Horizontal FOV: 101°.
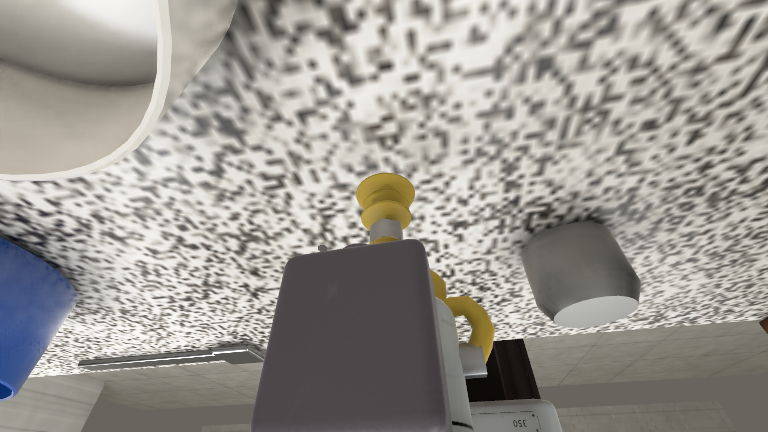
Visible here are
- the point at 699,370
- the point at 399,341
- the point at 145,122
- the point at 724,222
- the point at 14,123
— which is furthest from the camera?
the point at 699,370

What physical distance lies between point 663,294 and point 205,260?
369 mm

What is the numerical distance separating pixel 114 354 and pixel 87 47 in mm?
398

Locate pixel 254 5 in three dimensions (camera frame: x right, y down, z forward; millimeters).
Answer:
(-43, -70, 106)

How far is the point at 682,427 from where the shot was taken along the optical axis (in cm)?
500.7

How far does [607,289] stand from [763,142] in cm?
9.9

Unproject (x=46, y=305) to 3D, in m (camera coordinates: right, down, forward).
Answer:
(-0.231, 0.061, 0.217)

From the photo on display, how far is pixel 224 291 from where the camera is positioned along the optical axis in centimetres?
25.7

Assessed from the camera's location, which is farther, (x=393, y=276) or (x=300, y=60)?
(x=300, y=60)

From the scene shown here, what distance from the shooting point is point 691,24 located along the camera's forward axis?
4.43 inches

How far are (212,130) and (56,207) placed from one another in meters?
0.119

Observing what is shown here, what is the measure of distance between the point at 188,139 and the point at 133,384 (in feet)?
17.213

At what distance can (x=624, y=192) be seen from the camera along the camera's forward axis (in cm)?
17.7

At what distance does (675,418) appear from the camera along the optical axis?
200.43 inches

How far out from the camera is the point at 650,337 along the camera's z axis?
2.907m

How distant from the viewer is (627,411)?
5.261 meters

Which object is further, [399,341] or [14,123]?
[14,123]

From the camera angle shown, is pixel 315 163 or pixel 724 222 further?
pixel 724 222

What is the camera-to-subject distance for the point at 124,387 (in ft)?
13.170

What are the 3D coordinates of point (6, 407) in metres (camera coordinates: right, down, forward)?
(-3.463, 1.757, 2.920)

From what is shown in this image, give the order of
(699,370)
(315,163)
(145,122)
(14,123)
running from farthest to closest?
(699,370), (315,163), (14,123), (145,122)

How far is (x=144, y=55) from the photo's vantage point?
11.4 cm

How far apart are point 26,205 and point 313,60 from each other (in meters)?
0.190
